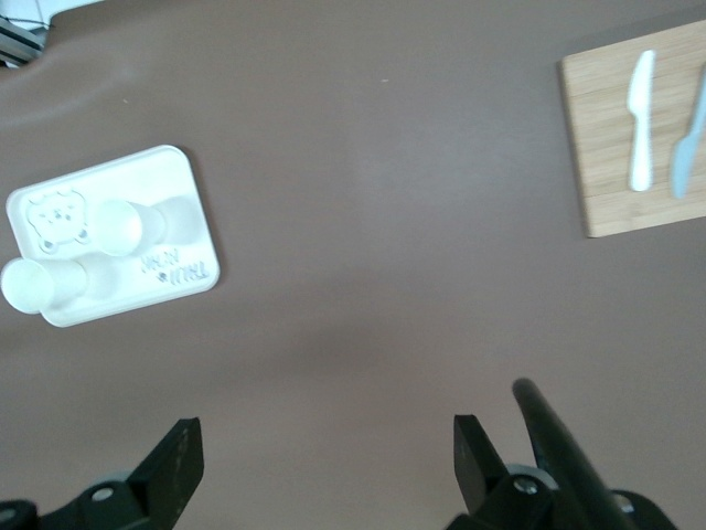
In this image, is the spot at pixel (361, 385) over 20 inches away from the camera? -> yes
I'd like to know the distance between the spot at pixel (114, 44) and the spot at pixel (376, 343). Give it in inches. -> About 23.0 inches.
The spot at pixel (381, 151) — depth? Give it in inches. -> I'd estimate 23.5 inches.
